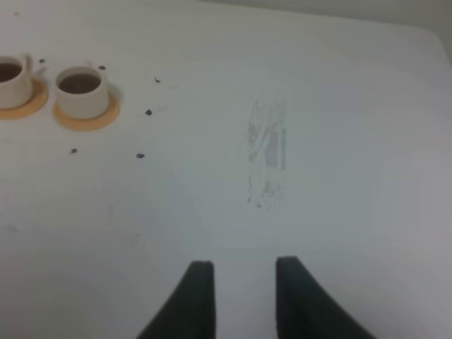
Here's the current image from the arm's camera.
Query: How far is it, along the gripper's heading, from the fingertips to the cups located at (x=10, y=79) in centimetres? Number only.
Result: 37.9
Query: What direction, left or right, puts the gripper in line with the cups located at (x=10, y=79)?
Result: left
